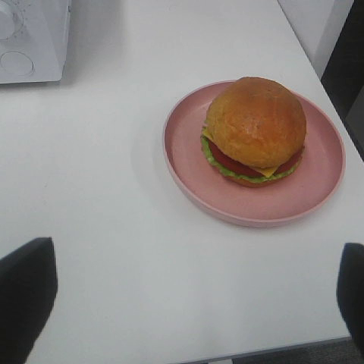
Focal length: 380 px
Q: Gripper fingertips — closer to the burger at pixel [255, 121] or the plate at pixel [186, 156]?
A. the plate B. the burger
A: B
